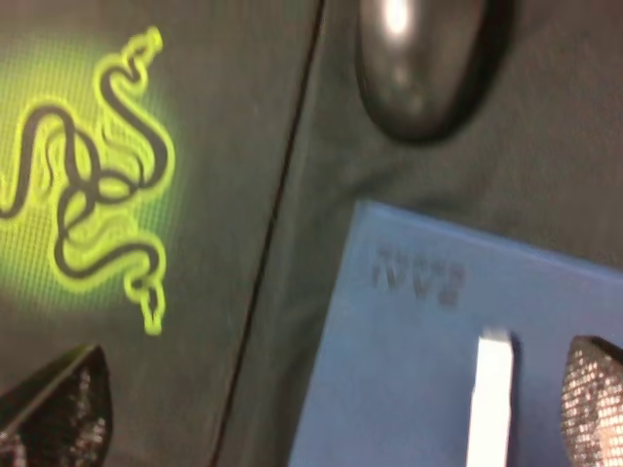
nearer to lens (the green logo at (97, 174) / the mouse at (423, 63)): the mouse
